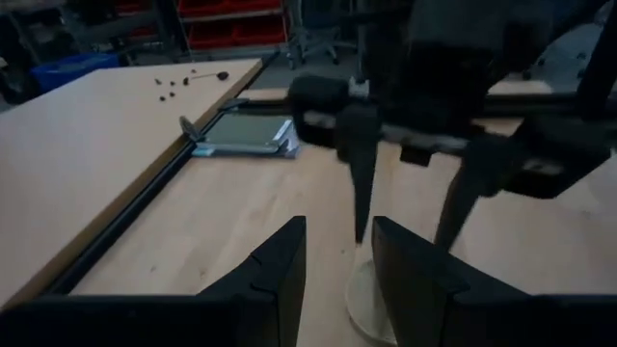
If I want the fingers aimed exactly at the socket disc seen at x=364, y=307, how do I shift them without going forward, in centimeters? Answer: Right by 4.5 cm, down by 18.2 cm.
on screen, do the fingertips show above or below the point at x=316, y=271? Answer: Above.
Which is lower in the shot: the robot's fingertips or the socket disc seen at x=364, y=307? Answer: The socket disc seen at x=364, y=307.
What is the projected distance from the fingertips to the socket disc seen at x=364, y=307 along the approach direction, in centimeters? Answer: 15.9 cm.
